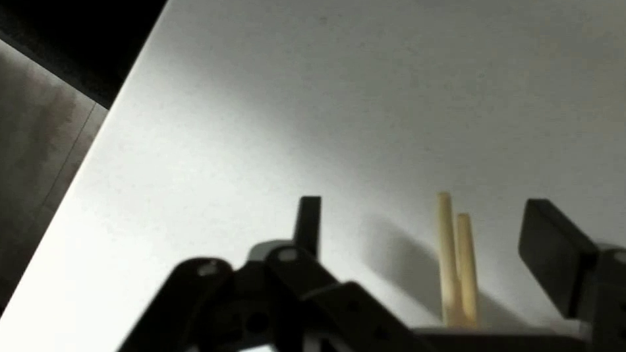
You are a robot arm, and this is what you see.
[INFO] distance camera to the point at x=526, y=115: 181 millimetres
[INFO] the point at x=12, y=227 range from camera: 1219 millimetres
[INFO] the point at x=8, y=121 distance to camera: 1171 millimetres
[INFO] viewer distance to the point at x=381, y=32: 184 millimetres
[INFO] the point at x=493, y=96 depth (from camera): 182 millimetres
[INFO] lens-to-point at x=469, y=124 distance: 185 millimetres
